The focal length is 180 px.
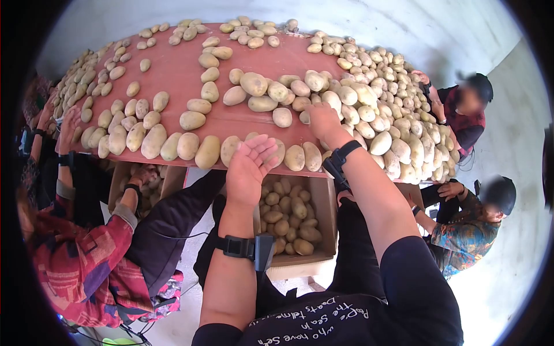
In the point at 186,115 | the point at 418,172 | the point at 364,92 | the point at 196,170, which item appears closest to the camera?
the point at 186,115

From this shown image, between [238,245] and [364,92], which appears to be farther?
[364,92]

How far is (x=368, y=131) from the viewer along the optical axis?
0.507 meters

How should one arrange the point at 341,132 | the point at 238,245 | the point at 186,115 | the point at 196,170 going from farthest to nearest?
the point at 196,170
the point at 186,115
the point at 341,132
the point at 238,245

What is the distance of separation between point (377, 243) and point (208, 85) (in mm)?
580

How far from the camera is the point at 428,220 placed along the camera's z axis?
1.879ft

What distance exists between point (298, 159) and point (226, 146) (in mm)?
180

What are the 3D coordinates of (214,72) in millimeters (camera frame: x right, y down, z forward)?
(-234, -315, 486)

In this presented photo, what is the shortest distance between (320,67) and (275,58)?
189mm

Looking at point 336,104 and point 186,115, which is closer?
point 186,115

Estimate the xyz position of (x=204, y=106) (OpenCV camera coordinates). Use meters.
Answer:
(-0.226, -0.172, 0.430)

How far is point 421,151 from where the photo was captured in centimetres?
46.9

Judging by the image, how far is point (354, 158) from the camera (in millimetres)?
333

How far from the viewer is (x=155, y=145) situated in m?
0.358

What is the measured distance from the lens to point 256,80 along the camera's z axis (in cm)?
41.6

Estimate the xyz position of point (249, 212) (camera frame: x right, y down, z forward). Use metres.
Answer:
(-0.065, 0.078, 0.307)

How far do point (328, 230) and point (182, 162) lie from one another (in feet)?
1.801

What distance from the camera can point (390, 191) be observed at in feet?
0.912

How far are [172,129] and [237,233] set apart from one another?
36.2cm

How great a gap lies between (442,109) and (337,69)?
2.176 ft

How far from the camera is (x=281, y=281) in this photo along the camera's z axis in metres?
0.723

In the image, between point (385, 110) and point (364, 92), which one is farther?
point (385, 110)

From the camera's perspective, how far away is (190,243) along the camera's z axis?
690 millimetres
